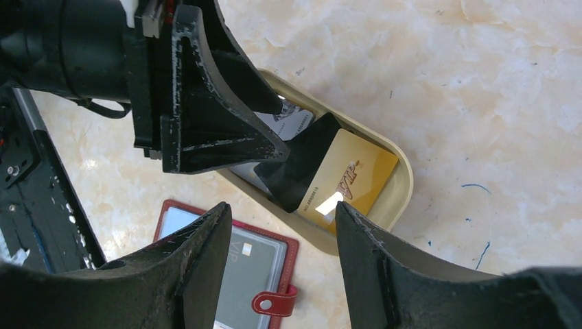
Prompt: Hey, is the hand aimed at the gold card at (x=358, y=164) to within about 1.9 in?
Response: no

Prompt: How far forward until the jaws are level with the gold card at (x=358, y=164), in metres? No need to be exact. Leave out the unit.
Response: 0.08

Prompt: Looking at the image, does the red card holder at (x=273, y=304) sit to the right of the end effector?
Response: no

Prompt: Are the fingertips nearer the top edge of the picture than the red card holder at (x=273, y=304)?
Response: yes

